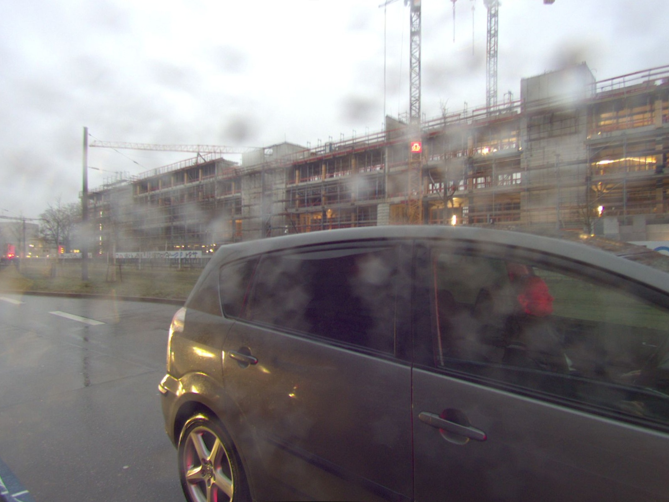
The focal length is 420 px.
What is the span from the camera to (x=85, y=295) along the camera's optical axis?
1402cm

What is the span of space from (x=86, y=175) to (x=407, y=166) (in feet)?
117

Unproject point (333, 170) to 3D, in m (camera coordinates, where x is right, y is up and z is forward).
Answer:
(-0.23, 12.30, 65.79)

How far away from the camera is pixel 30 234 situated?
36522 mm

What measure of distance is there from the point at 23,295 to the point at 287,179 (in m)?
52.5

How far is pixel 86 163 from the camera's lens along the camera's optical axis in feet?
87.4

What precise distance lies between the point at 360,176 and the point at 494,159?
17513mm

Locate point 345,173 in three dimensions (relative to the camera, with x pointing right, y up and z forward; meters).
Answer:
(1.50, 10.42, 58.17)

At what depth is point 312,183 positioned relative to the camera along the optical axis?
61.9 meters

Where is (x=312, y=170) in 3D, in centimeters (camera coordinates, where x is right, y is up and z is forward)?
(-345, 1234, 6598)

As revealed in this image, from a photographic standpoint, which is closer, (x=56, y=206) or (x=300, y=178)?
(x=56, y=206)

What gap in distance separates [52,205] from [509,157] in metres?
42.0

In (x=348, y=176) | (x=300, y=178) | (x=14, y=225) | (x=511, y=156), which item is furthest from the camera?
(x=300, y=178)

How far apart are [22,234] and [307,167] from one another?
38.6 metres

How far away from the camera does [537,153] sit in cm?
4236

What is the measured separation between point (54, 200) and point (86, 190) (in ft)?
17.0

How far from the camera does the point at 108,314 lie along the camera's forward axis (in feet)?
33.7

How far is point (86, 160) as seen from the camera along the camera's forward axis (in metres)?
26.6

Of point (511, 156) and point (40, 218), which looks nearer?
point (40, 218)

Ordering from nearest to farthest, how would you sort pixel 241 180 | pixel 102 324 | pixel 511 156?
pixel 102 324, pixel 511 156, pixel 241 180

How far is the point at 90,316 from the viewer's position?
9.78m

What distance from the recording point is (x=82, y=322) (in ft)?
29.7

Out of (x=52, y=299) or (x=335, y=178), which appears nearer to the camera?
(x=52, y=299)
